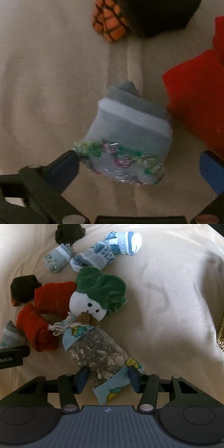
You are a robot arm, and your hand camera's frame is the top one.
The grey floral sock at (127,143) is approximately 5.1cm in width.
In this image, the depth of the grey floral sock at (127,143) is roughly 13.3cm.
